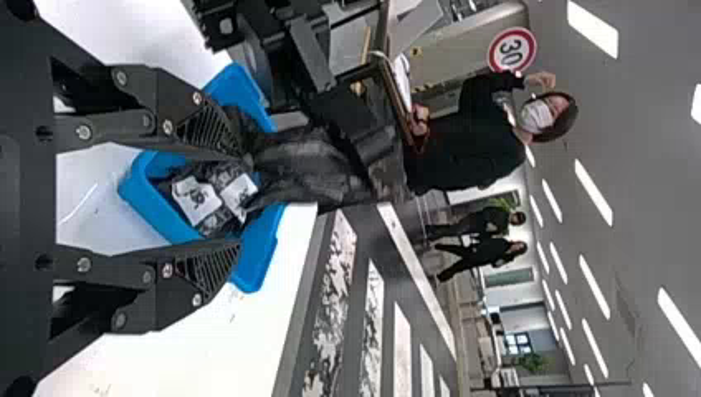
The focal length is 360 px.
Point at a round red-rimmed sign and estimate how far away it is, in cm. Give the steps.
Pixel: (511, 52)
Edge pixels: (490, 46), (535, 52)
Apparent span = sqrt((535 - 490)^2 + (52 - 46)^2) = 45 px
Physical span ≈ 41.6 cm
Depth = focal length * physical span / apparent span = 360 * 41.6 / 45 = 332.8 cm
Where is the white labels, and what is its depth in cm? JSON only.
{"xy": [195, 199], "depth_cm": 48.3}
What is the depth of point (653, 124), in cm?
353.1
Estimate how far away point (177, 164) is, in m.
0.506
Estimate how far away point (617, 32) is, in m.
3.733
